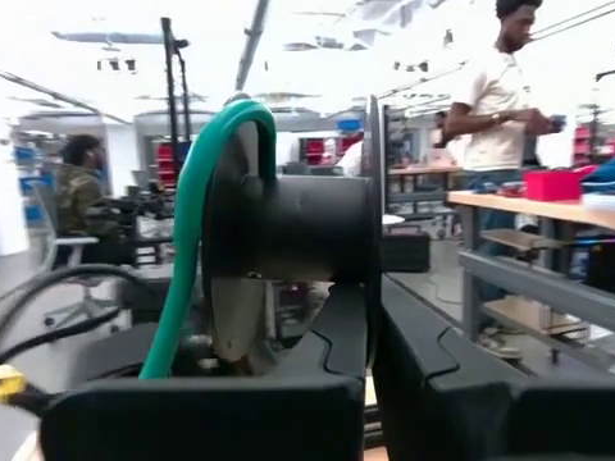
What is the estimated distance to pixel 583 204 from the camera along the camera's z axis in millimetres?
1285

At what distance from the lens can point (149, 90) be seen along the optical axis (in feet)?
17.443

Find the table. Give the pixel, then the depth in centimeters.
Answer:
(611,220), 117.9 centimeters

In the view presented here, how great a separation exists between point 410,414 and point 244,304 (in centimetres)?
6.2

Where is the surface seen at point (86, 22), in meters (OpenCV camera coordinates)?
(-2.672, -2.521, 5.042)

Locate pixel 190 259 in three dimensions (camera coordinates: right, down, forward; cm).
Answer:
(-2.7, 0.7, 9.7)

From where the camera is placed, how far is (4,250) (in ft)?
17.188

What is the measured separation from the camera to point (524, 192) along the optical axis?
163.0 cm

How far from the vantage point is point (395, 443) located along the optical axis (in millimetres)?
76

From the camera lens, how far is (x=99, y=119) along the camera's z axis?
537.3cm

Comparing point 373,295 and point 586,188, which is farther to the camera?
point 586,188

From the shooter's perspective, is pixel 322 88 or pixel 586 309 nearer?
pixel 586 309

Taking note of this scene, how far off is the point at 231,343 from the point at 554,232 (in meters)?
2.091

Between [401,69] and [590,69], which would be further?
[401,69]

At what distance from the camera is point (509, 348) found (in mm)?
2415

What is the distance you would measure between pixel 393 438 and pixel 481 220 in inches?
80.28

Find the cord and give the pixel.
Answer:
[188, 243]

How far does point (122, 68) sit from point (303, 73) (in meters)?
2.298

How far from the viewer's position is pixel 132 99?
532.8cm
